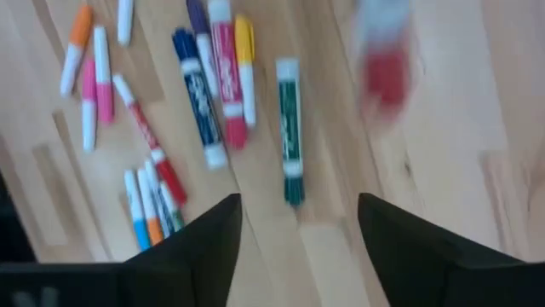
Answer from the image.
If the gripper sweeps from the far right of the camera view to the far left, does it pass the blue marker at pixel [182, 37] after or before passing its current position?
after
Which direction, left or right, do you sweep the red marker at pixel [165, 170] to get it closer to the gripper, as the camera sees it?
right
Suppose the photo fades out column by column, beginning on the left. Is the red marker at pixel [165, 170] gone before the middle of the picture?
yes
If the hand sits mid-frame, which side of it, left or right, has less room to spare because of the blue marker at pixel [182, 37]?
left
